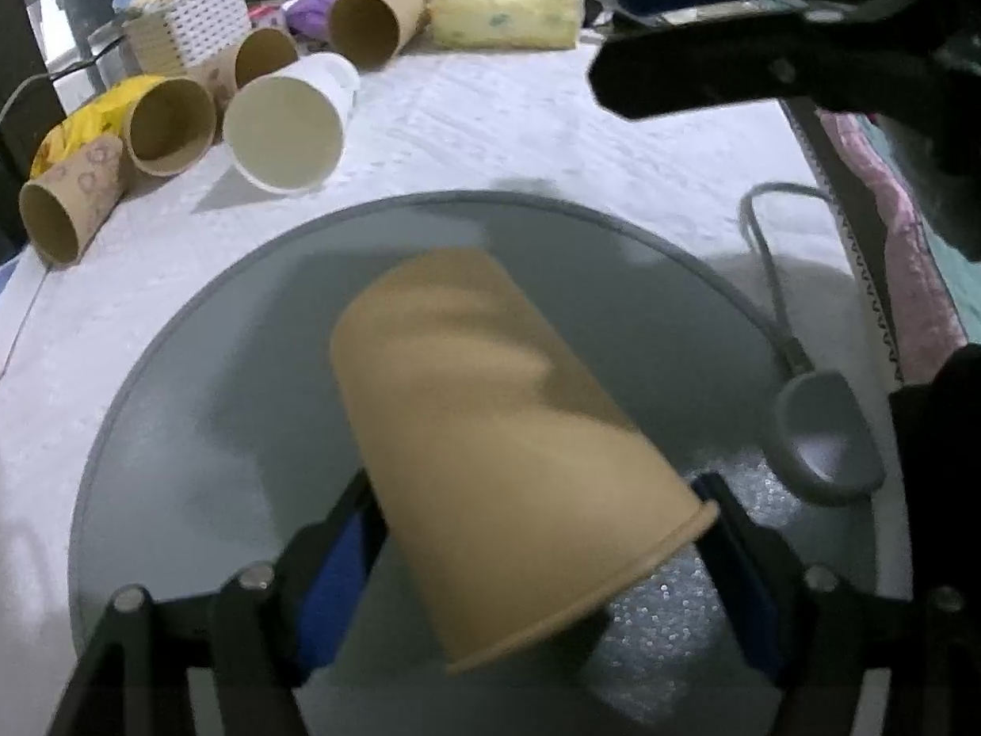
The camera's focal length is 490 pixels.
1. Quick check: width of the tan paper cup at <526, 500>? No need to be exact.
49 millimeters
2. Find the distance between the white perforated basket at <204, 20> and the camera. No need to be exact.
279 millimeters
